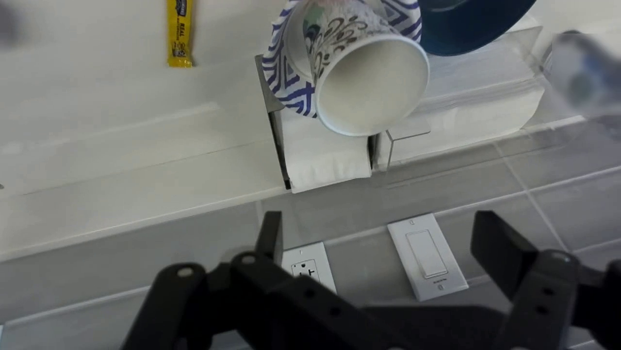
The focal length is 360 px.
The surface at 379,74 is 199 mm above the work surface.
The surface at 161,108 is 0 mm above the work surface.
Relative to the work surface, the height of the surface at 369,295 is 288 mm.
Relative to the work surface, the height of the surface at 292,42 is 120 mm.
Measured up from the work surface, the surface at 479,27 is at 48 mm.
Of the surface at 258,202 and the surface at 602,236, the surface at 258,202 is lower.
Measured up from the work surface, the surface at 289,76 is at 135 mm.
